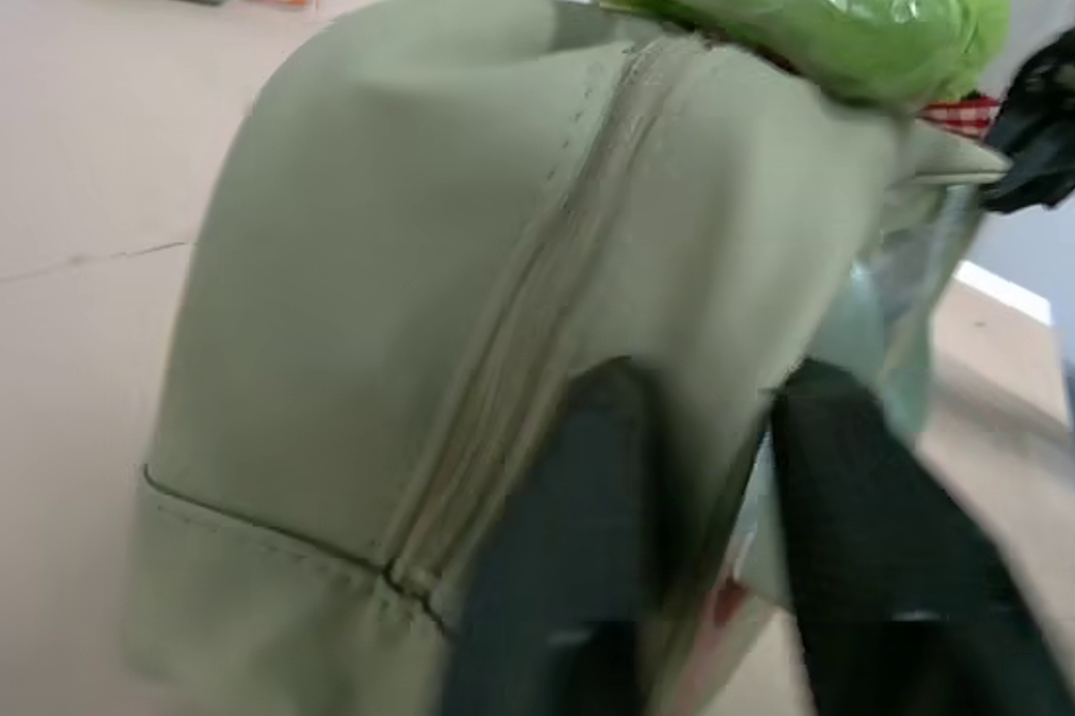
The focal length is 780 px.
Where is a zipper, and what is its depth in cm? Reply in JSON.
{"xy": [509, 395], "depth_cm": 10.3}
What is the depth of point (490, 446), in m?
0.104
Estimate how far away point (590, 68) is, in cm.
10.8
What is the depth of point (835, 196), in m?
0.103
